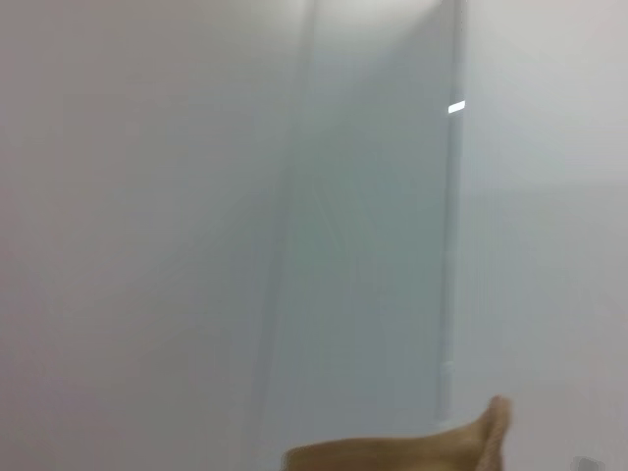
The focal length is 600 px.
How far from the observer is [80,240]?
0.476m

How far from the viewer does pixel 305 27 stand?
0.742m

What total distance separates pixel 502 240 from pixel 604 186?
16.3 cm

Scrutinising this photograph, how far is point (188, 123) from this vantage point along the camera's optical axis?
577 mm

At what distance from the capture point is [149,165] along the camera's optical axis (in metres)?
0.535

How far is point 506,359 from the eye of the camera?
88.7cm

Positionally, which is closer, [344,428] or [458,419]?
[344,428]

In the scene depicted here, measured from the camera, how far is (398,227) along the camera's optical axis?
0.861m

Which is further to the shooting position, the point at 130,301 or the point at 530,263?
the point at 530,263

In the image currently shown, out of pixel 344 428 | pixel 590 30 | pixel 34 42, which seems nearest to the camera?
pixel 34 42

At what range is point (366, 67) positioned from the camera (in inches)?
33.16

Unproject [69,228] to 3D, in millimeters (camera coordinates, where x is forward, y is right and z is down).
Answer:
(468, -185, -8)

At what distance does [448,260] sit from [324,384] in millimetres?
377

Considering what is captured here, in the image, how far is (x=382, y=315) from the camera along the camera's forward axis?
0.803 metres

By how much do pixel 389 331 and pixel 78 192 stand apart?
18.60 inches

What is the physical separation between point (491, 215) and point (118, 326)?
660mm

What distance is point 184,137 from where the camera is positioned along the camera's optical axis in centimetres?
57.0

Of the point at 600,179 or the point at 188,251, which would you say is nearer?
the point at 188,251

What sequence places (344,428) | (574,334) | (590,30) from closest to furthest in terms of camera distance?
(344,428) → (574,334) → (590,30)

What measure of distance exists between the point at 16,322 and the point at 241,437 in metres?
0.250

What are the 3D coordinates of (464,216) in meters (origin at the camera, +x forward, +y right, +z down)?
(0.985, 0.258, -0.036)

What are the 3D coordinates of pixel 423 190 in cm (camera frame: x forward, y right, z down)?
(93.3, 18.1, -7.4)

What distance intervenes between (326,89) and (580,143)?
0.431 m
